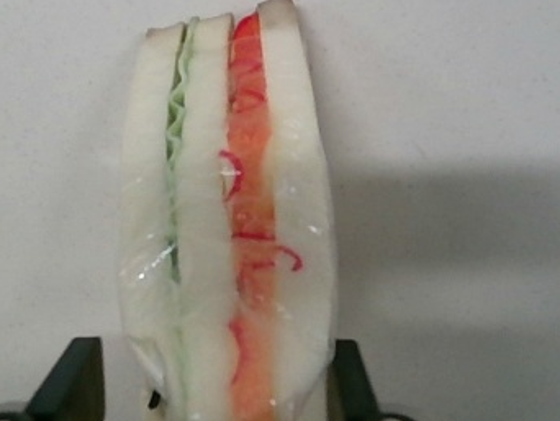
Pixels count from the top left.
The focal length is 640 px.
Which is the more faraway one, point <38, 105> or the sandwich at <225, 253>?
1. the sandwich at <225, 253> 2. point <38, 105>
2
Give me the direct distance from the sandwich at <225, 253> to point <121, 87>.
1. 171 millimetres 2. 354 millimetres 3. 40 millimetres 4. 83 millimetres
4
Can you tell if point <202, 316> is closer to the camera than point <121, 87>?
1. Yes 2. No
1
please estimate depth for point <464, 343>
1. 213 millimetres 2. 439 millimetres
1
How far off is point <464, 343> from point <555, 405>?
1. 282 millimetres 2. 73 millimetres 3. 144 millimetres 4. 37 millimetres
4
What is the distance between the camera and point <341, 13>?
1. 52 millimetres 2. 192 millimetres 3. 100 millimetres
2
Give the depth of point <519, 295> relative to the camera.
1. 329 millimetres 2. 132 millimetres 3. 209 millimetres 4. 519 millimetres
3
